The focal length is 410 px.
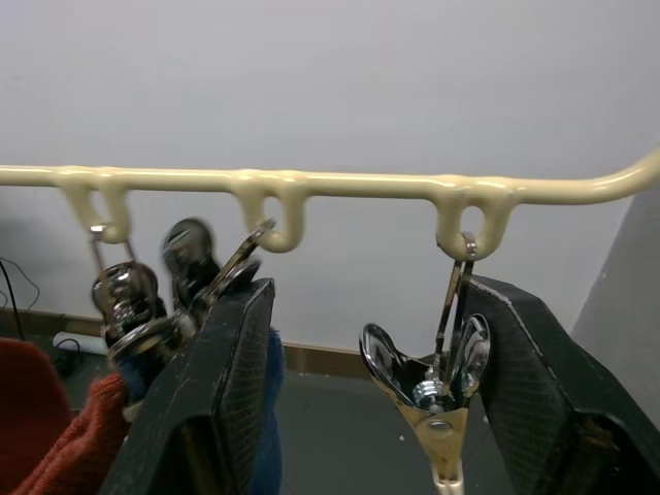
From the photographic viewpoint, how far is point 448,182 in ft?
0.316

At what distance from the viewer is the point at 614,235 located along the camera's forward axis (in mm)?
815

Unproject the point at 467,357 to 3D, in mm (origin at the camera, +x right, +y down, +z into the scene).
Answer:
(30, 25, 87)

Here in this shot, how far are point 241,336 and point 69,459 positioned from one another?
0.057m

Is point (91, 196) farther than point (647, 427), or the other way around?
point (91, 196)

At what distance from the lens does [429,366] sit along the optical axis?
0.327 ft

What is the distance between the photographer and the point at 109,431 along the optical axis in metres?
0.095

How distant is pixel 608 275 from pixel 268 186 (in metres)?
0.901

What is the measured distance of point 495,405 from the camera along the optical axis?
0.265ft

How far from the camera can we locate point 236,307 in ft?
0.265

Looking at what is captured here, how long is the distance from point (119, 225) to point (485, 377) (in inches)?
4.26

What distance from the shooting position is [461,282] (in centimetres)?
10.3

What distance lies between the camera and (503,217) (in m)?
0.098

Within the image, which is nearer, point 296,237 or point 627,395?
point 627,395

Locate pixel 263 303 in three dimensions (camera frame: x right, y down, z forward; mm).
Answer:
(-15, 13, 92)

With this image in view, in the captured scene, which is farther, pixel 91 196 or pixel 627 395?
pixel 91 196

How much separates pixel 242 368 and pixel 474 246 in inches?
2.65

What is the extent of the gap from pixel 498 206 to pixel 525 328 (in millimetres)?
35

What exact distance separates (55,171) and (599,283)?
3.119 feet

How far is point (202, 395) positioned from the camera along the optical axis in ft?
0.201

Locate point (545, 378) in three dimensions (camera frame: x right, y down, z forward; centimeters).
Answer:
(3.5, 2.2, 6.5)
